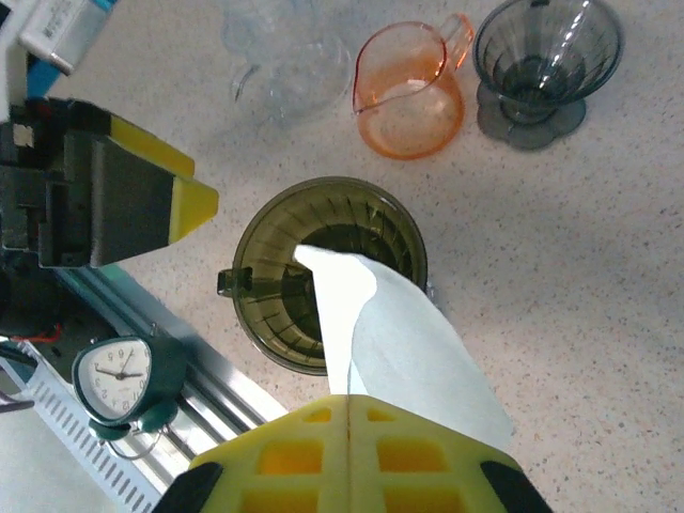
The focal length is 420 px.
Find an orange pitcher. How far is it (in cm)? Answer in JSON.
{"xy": [409, 109], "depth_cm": 42.2}
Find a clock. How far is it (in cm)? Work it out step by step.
Location: (129, 378)
Opposite edges: (123, 337), (142, 429)
Size in pixels = sqrt((142 - 123)^2 + (429 - 337)^2) = 94 px
Real size: about 8.4 cm
Depth = focal length * real size / size in pixels = 420 * 8.4 / 94 = 37.5 cm
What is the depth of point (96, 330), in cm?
44.3
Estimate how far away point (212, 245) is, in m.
0.443
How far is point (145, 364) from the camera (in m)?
0.375
